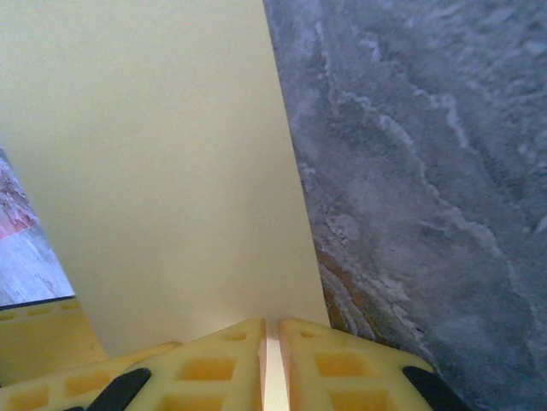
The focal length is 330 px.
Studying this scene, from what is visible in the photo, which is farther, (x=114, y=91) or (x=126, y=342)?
(x=126, y=342)

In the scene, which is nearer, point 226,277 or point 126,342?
point 226,277

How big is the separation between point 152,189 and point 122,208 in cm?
1.5

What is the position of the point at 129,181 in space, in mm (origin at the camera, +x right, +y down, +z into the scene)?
(-40, -7, 92)

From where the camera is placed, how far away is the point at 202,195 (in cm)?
8.2

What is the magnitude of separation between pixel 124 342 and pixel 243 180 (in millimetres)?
94

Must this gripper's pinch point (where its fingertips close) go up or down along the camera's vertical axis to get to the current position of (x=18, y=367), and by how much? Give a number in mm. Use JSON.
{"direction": "down", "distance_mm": 23}

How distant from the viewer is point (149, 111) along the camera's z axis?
0.079 metres

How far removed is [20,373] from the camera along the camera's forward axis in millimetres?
119

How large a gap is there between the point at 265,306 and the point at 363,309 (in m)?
0.027

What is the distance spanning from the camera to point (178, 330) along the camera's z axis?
0.110 meters

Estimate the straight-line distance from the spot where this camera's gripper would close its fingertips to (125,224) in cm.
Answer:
5.5

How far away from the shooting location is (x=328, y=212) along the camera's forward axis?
0.068 meters

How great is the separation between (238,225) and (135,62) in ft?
0.145

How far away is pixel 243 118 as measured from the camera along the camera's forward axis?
0.225 feet

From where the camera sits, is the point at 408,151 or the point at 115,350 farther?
the point at 115,350

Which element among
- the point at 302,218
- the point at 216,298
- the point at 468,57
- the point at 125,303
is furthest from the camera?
the point at 125,303

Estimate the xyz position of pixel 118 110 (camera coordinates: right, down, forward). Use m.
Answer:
(-0.039, -0.024, 0.083)

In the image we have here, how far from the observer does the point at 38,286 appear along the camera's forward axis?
0.279 meters

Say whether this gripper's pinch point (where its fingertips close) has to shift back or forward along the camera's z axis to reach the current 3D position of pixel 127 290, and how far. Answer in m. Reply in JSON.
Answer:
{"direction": "forward", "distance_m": 0.020}

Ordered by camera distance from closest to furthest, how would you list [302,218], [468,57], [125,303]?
1. [468,57]
2. [302,218]
3. [125,303]

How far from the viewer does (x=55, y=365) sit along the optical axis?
0.126 meters

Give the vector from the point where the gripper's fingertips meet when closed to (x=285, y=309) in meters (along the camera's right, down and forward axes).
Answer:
(0.002, -0.009, -0.007)

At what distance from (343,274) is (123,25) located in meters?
0.073

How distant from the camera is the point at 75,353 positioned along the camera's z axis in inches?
5.11

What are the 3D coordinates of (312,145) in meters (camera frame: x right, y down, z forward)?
(0.007, -0.011, 0.063)

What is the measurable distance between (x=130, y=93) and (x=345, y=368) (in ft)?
0.263
